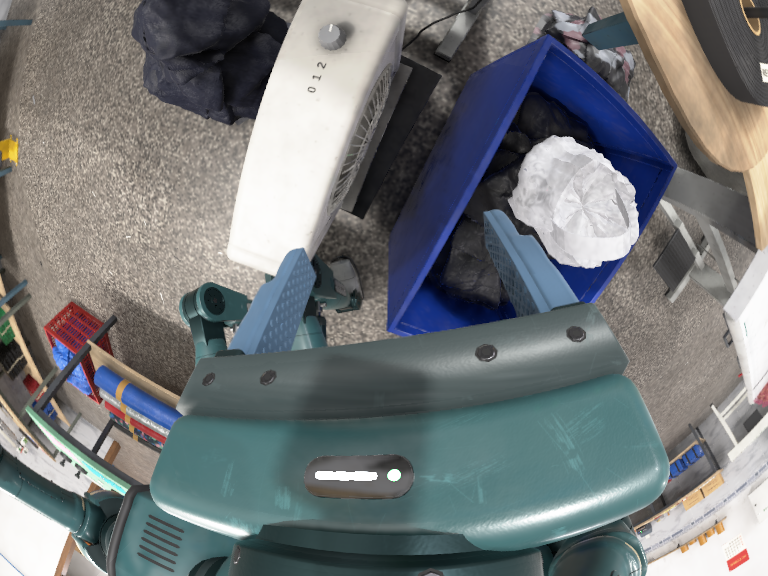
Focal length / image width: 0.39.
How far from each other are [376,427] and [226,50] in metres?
0.76

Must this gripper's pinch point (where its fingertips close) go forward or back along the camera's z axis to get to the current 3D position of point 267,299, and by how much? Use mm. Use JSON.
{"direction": "back", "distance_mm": 32}

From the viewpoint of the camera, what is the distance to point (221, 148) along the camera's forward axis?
838 mm

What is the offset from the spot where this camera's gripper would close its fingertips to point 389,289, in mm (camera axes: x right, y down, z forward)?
(7, 25, 538)

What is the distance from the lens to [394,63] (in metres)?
0.47

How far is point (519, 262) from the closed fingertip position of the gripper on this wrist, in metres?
0.07

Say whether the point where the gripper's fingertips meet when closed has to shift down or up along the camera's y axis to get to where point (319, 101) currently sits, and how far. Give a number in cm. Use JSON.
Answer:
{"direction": "up", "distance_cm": 18.6}

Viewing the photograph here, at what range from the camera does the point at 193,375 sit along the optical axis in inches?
2.86

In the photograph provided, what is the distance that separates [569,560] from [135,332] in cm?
195.3

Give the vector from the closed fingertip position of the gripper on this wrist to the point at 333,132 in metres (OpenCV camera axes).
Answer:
(-0.062, -0.153, 0.153)

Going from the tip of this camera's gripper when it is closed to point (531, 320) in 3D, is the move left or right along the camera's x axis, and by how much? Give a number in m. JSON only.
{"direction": "right", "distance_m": 0.028}

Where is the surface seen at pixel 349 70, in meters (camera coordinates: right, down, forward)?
(-0.038, -0.237, 0.266)

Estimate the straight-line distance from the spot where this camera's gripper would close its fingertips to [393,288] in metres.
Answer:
0.50

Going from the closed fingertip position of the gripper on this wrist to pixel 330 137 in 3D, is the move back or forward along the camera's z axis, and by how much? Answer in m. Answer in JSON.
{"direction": "forward", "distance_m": 0.156}

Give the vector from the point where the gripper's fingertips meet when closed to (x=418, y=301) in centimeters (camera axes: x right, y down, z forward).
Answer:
(7.5, 5.3, 54.8)

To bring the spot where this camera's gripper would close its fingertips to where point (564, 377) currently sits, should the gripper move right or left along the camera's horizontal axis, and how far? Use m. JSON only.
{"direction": "right", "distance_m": 0.029}

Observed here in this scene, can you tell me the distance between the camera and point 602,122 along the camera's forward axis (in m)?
0.46

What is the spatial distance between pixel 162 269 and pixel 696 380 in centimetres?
388.7

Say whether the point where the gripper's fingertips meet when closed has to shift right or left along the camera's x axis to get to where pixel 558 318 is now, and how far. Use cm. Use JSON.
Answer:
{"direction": "right", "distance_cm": 3.4}

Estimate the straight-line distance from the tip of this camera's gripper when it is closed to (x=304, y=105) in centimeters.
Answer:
24.7
